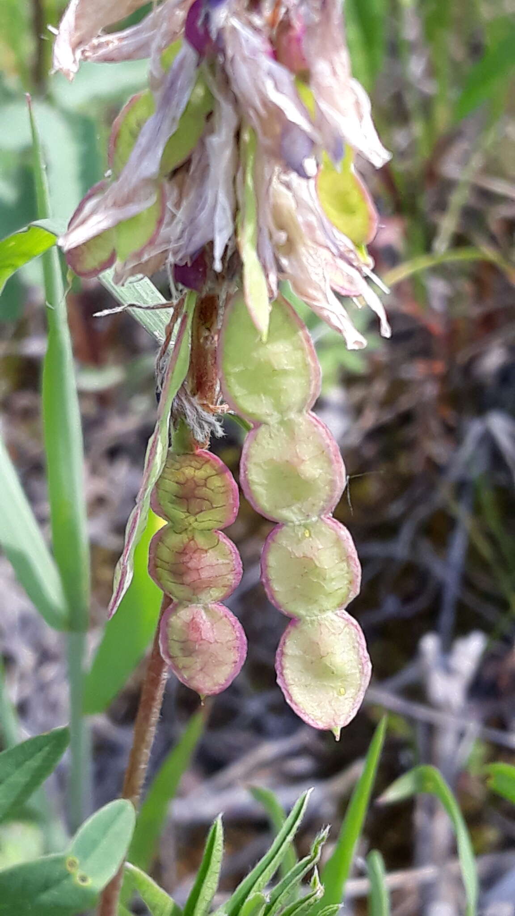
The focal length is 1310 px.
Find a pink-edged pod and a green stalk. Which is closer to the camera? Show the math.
Pink-edged pod: pixel (300, 510), depth ≈ 7.7 cm
Green stalk: pixel (67, 490), depth ≈ 11.3 cm
Depths: 7.7 < 11.3
Closer: pink-edged pod
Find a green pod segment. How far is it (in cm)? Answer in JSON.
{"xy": [268, 364], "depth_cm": 7.4}
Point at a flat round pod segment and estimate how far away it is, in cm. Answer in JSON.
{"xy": [323, 670], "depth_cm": 7.9}
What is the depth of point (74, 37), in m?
0.078
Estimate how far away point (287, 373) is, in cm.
7.5
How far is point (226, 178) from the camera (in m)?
0.073
